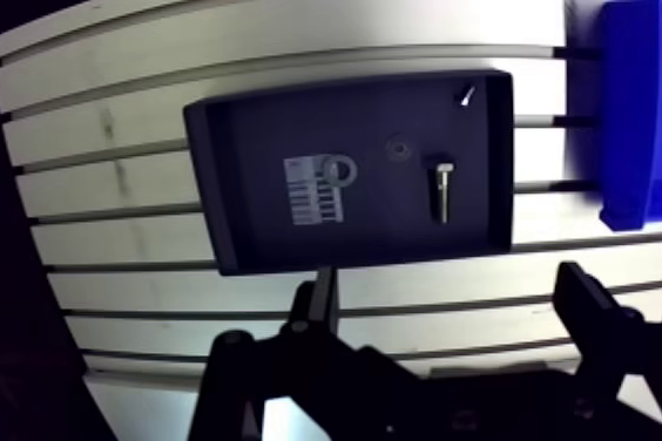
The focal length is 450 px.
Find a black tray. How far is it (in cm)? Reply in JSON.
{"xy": [400, 121], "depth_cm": 29.4}
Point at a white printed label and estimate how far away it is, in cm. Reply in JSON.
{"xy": [316, 198], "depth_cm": 31.6}
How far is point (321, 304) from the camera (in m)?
0.14
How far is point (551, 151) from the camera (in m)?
0.31
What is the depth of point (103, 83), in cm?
28.5
